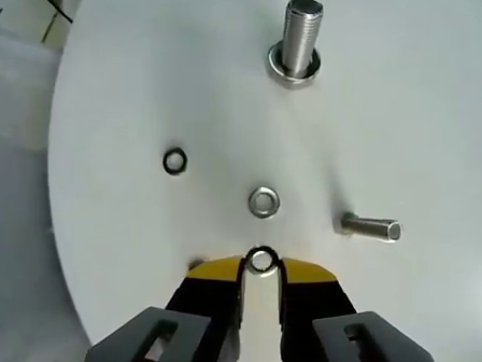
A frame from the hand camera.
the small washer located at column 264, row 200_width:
1.9 cm
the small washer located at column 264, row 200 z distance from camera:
14.0 cm
